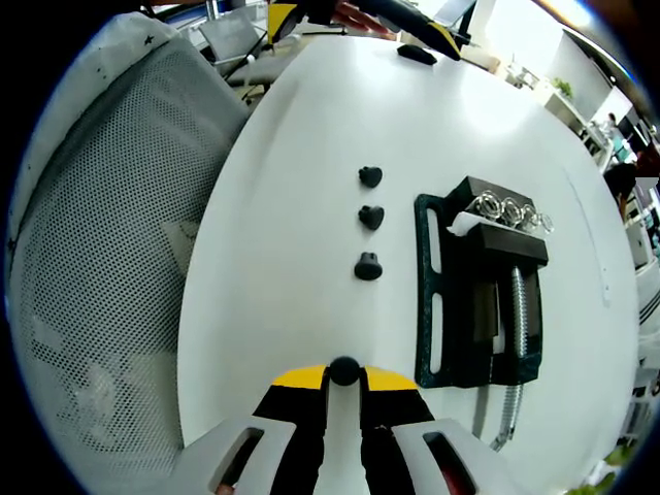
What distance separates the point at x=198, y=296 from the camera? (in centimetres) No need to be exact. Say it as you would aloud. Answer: fourteen centimetres
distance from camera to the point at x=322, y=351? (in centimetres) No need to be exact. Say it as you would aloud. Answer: thirteen centimetres
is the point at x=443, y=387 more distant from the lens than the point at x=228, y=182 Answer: no
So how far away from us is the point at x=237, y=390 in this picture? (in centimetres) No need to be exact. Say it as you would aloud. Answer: twelve centimetres
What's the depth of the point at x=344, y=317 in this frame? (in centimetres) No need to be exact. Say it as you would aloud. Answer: fourteen centimetres
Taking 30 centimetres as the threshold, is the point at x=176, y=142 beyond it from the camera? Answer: no
